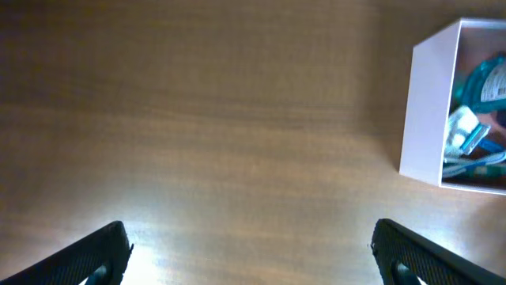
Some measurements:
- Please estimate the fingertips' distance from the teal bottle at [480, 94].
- Approx. 40.0 cm
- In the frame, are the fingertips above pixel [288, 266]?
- Yes
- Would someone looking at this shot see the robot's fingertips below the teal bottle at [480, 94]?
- Yes
